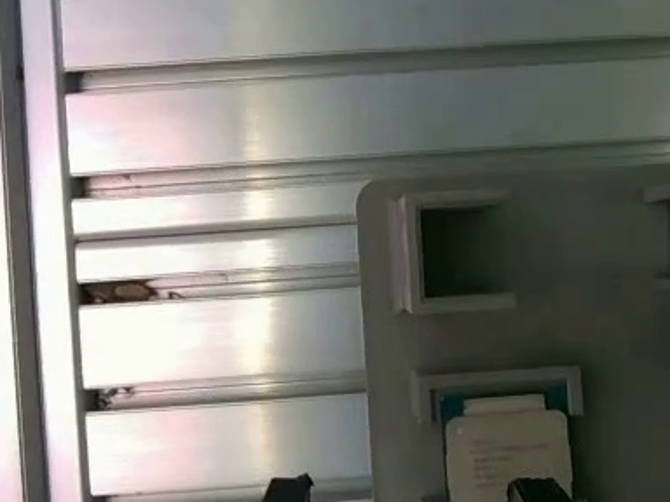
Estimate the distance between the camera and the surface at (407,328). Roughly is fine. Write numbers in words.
two hundred fifty-two millimetres
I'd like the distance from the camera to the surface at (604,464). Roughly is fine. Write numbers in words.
two hundred fifty millimetres
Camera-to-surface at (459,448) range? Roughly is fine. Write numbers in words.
two hundred thirty-seven millimetres
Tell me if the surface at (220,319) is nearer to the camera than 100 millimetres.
no
